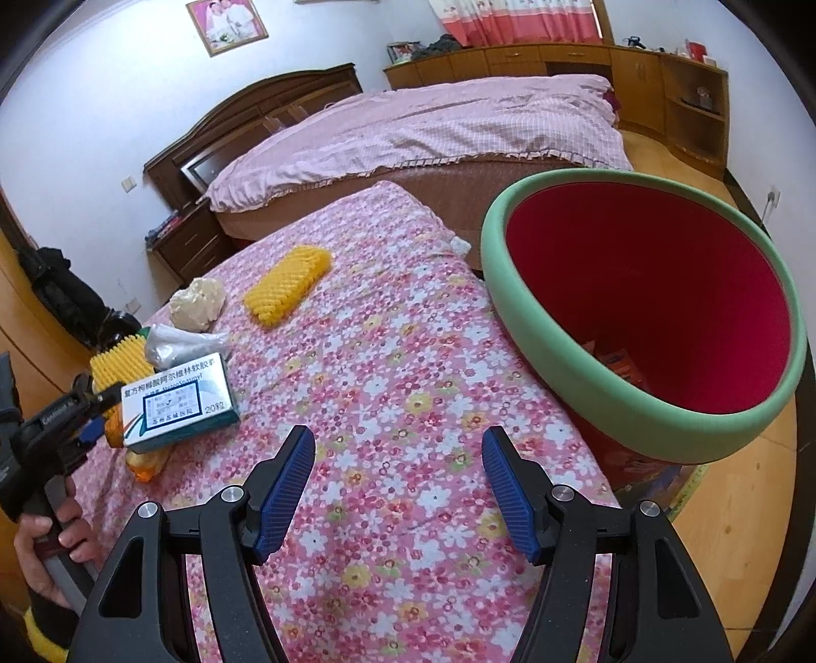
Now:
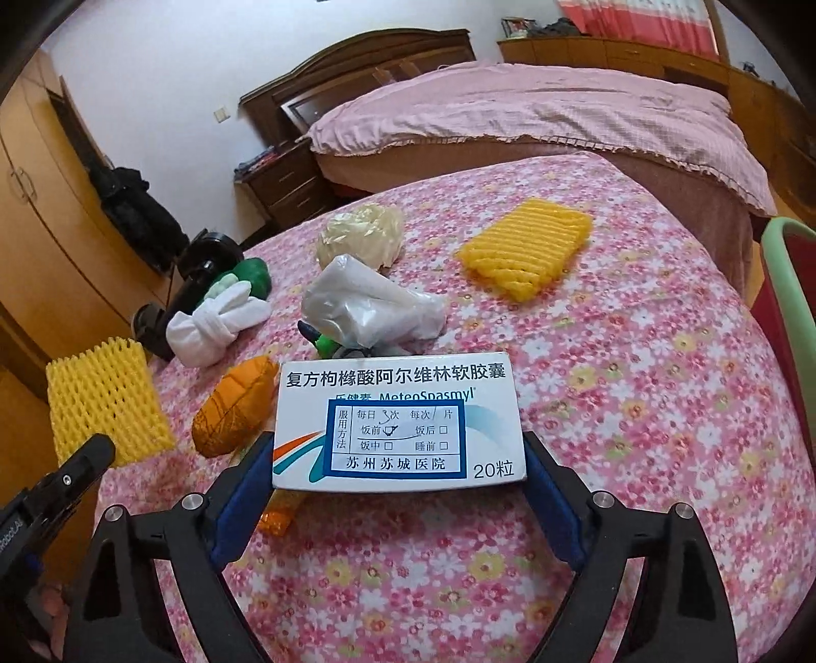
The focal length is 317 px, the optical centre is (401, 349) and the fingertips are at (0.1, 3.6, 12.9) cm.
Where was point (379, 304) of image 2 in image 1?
[176, 345]
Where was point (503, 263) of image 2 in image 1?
[259, 302]
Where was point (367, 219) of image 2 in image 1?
[195, 290]
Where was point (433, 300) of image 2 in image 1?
[219, 337]
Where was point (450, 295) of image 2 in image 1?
[239, 331]
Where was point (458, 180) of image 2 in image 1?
[276, 237]
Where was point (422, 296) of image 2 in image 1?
[215, 336]
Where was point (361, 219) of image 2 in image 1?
[192, 291]
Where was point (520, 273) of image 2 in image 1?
[266, 307]
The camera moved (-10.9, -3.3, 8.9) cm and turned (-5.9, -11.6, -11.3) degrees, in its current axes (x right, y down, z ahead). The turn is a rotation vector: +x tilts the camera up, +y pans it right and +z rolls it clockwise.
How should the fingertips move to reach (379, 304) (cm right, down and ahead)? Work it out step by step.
Same point in image 1: (176, 345)
Lens distortion: too large to triangulate
Depth ~ 12.9 cm
Right of the camera = (x - centre x) * depth / focal length = (379 - 401) * 12.9 / 317 = -0.9 cm
Down from the camera = (y - centre y) * depth / focal length = (304 - 349) * 12.9 / 317 = -1.8 cm
From the fingertips = (right, down, depth) - fingertips = (-0.9, -1.8, 12.9) - (0.1, 3.6, 12.9) = (-1.0, -5.4, 0.0) cm
Between the fingers? no
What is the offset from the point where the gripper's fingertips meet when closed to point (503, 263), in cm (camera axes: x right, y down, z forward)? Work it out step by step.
Same point in image 1: (259, 302)
Lens distortion: too large to triangulate
Depth ~ 15.8 cm
Right of the camera ~ 5.5 cm
Down from the camera ~ -4.6 cm
From the fingertips = (right, down, depth) - fingertips = (5.5, -4.6, 15.8) - (0.1, 3.6, 12.9) = (5.4, -8.2, 2.9) cm
Between the fingers? no
